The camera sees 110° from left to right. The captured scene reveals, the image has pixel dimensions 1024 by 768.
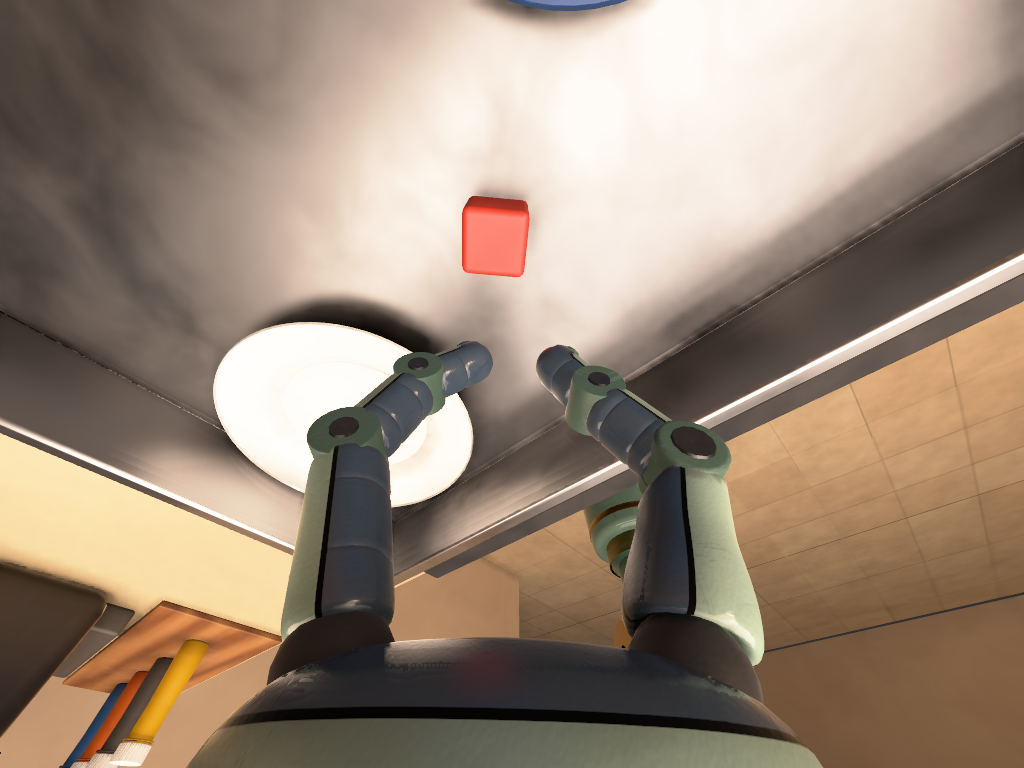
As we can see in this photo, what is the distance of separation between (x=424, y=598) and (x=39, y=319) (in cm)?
186.7

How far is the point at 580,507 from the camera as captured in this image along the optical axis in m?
0.316

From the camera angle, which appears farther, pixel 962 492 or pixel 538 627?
pixel 538 627

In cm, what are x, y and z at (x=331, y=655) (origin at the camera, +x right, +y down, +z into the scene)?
(-1.8, 2.7, 3.6)

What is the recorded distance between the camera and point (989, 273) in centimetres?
13.2

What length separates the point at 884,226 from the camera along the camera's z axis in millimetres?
172

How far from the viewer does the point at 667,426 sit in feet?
0.214

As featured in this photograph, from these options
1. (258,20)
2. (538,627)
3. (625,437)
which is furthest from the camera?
(538,627)

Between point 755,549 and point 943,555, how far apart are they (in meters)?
1.126

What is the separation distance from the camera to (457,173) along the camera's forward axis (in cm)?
16.2

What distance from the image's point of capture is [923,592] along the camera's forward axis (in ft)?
7.888

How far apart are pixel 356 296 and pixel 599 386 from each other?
6.58 inches

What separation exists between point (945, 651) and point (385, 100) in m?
4.311

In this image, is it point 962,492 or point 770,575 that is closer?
point 962,492

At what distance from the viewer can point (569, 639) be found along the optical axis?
294.3cm

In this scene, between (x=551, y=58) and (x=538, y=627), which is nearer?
(x=551, y=58)

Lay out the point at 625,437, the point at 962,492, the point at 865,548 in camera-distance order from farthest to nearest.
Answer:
1. the point at 865,548
2. the point at 962,492
3. the point at 625,437

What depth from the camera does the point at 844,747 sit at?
2.524m

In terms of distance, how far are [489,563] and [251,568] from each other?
6.550 ft

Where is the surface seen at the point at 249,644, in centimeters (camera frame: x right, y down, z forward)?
(-37.6, 37.3, 51.6)

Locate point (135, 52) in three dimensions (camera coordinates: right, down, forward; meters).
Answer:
(-0.145, -0.127, 0.138)

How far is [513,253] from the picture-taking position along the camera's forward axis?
15.5cm

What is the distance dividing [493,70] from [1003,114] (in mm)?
210
